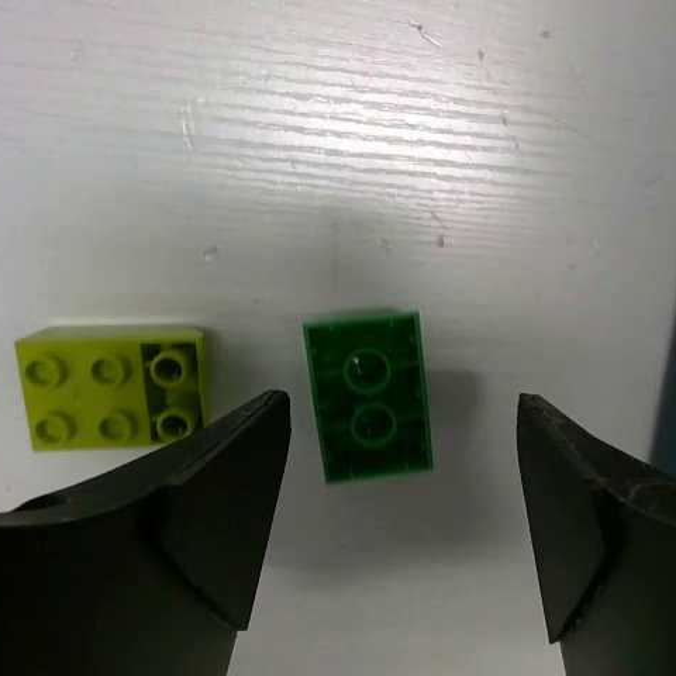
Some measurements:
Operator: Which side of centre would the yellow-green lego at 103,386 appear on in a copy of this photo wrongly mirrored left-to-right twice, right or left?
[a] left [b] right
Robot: [a]
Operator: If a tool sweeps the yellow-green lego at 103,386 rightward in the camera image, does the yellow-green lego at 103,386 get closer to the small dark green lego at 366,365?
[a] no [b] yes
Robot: [b]
